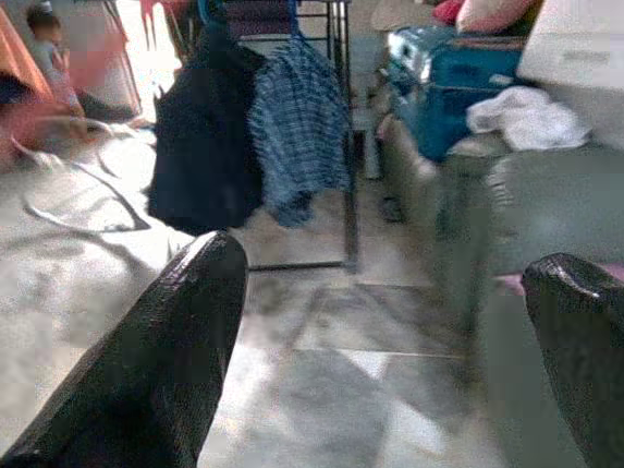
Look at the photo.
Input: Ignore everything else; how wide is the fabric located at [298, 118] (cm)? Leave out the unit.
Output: 18.1
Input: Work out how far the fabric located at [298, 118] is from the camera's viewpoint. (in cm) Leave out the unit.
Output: 80.0
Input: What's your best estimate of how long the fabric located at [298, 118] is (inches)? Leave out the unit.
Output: 10.5
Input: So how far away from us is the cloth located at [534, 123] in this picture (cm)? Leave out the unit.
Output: 83.7
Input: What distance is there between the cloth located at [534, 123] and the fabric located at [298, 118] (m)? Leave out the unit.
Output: 0.442
